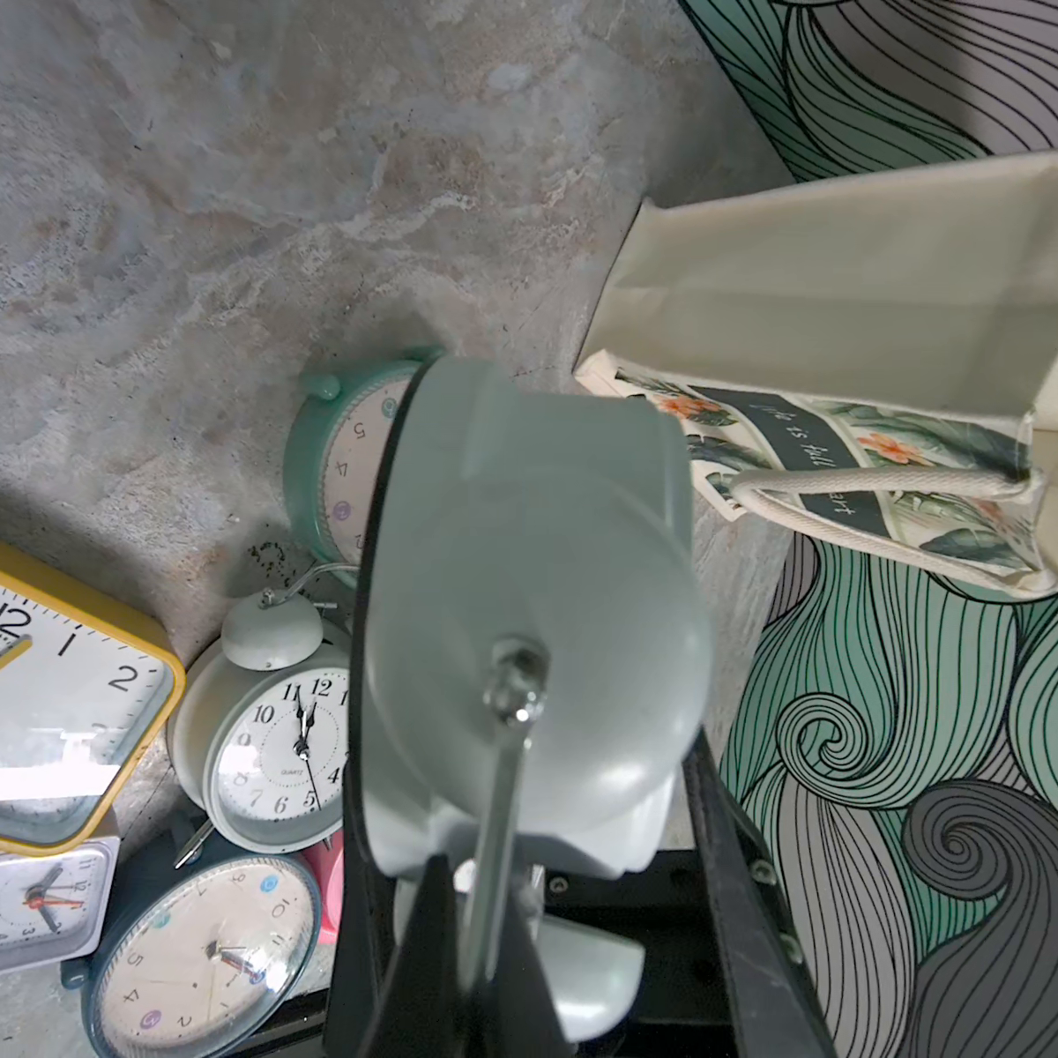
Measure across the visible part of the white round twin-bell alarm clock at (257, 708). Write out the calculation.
Real size ≈ 12.7 cm
Opposite edges: (257, 595), (257, 851)
Size in the image = 851 - 595 = 256 px
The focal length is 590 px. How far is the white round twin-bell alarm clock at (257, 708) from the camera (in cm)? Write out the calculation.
Distance from the camera = focal length × real size / size in the image = 590 × 12.7 / 256 = 29.3 cm
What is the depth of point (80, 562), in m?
0.28
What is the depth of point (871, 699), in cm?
70.7
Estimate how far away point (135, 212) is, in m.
0.26
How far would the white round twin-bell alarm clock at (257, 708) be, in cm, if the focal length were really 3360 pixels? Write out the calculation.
Distance from the camera = focal length × real size / size in the image = 3360 × 12.7 / 256 = 166.7 cm
